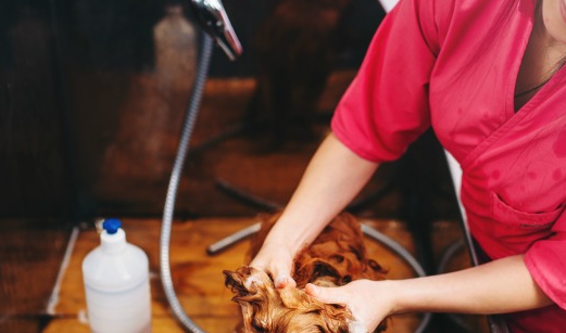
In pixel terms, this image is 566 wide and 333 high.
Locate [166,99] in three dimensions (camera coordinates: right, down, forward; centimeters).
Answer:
(-27, -15, 177)

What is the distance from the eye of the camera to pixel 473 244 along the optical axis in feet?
4.11

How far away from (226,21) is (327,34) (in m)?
0.33

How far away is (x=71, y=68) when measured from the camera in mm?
1685

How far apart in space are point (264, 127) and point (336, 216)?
582 millimetres

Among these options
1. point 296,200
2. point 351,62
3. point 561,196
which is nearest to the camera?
point 561,196

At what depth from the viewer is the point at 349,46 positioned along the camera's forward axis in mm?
1668

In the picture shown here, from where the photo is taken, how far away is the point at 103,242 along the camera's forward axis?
129 centimetres

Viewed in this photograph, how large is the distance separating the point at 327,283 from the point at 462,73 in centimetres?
37

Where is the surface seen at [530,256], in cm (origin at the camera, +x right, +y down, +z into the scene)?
(35, 13, 104)

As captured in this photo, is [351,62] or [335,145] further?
[351,62]

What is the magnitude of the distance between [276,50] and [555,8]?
2.84ft

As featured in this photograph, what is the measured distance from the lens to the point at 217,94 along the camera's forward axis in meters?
1.76

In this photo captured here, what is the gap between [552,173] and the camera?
0.98 metres

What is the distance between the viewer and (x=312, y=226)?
1192 mm

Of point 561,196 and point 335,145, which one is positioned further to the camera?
point 335,145

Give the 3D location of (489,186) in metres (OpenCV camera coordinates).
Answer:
(0.30, 0.03, 1.07)

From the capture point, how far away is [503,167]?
3.40ft

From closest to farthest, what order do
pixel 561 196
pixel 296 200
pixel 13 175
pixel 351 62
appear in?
pixel 561 196
pixel 296 200
pixel 13 175
pixel 351 62

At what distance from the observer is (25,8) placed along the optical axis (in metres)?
1.47

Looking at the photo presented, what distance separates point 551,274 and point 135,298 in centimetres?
72

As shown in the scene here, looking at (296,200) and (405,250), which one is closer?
(296,200)

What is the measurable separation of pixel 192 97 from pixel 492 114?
799 mm
